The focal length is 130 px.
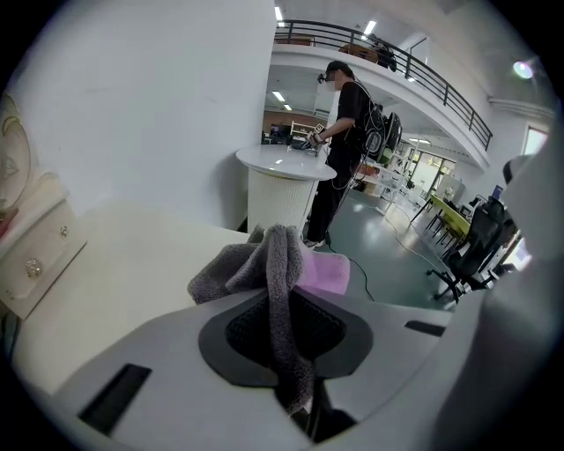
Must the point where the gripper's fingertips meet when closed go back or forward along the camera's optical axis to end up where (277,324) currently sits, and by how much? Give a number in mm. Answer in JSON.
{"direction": "back", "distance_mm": 26}

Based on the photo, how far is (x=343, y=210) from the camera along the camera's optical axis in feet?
7.04

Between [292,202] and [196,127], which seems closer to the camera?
[196,127]

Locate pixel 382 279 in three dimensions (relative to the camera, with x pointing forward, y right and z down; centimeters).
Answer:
(114.1, 105.1, 58.2)

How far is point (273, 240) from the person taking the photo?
10.6 cm

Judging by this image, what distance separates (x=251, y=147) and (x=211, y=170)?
453 mm

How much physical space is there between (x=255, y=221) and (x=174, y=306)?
0.71 meters

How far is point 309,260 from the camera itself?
4.41 inches

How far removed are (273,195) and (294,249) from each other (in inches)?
21.28

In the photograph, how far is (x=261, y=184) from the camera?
24.15 inches

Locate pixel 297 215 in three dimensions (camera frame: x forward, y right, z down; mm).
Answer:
(715, 86, -48)

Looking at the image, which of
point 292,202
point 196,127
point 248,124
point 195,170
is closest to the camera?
point 196,127

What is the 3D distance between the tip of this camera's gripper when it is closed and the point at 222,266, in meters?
0.06

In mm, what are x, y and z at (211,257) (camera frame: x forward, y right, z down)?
(135, -77, 37)

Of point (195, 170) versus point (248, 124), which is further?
point (248, 124)

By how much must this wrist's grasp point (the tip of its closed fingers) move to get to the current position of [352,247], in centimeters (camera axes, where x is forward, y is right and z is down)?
(134.1, 82.3, 22.8)

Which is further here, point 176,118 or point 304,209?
point 304,209

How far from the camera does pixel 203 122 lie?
0.42 meters

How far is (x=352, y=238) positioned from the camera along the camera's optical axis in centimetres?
159.6

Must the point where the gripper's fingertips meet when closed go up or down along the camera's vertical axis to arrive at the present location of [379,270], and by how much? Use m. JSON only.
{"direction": "down", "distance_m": 0.460}

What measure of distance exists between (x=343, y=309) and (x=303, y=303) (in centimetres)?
2.8

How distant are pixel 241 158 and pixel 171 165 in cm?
30.0

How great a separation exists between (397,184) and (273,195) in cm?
374.9

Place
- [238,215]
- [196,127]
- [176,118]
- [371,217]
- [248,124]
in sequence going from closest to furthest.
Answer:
1. [176,118]
2. [196,127]
3. [248,124]
4. [238,215]
5. [371,217]

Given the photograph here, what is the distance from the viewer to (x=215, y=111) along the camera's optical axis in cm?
45.5

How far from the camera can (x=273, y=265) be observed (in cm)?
9.9

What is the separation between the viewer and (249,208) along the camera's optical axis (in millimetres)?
770
